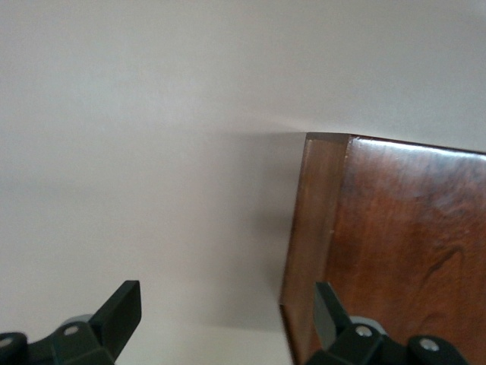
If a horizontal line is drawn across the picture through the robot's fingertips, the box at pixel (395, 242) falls above it.
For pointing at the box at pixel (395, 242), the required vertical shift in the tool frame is down.
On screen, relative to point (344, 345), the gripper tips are higher.
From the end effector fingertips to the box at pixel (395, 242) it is 26.4 cm.
